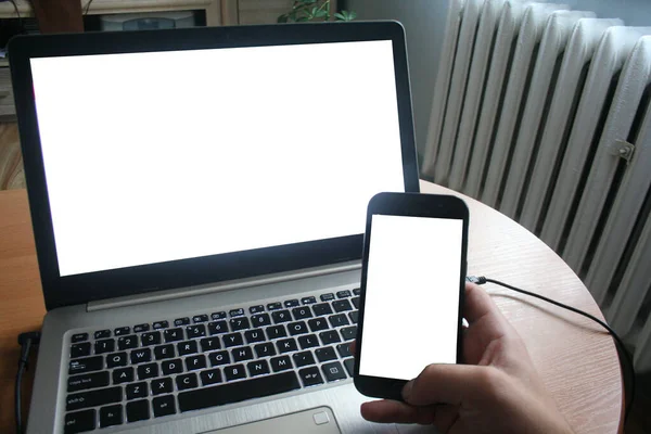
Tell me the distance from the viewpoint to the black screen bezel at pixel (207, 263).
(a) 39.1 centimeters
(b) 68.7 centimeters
b
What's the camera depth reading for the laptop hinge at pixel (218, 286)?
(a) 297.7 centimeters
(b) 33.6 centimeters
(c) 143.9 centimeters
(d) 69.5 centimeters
d
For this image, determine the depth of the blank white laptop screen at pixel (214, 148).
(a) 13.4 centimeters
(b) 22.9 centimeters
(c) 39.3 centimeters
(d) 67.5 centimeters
d
